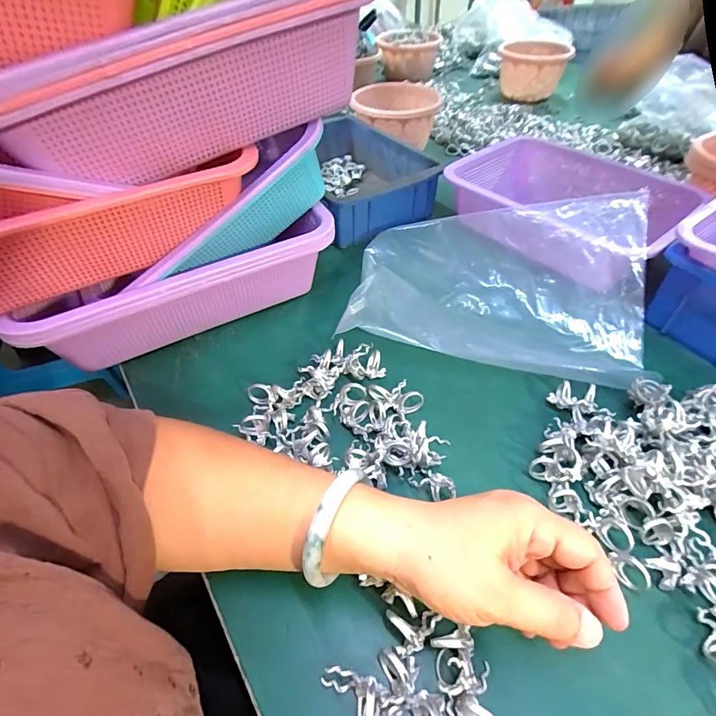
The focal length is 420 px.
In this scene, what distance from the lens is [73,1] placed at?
0.221m

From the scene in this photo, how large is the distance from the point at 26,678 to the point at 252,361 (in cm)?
29.3

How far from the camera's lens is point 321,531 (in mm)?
224

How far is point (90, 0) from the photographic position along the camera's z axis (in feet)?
0.759

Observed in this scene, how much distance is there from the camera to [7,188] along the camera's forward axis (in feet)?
0.867

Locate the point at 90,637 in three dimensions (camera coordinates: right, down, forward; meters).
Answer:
(-0.112, 0.117, 0.175)

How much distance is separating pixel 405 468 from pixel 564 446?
0.409 ft

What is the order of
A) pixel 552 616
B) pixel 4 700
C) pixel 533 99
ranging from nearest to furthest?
1. pixel 4 700
2. pixel 552 616
3. pixel 533 99

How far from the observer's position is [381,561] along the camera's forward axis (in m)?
0.214

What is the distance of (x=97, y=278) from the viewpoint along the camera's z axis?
1.138 feet

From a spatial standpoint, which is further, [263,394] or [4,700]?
[263,394]

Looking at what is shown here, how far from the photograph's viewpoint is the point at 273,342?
433mm

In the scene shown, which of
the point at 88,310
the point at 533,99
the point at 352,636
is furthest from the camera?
the point at 533,99

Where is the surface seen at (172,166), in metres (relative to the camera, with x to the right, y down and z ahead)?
(-0.142, -0.146, 0.321)

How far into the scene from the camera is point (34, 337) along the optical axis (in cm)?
32.3

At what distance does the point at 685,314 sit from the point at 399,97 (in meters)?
0.583

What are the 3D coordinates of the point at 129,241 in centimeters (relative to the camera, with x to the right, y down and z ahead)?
(-18.1, -9.3, 33.4)

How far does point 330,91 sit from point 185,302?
8.78 inches

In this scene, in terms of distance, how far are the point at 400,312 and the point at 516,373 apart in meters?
0.128

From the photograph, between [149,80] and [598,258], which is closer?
[149,80]

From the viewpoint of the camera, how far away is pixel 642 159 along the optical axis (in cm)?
67.3

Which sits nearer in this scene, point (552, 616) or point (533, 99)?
point (552, 616)

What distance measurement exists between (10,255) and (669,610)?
0.489 meters
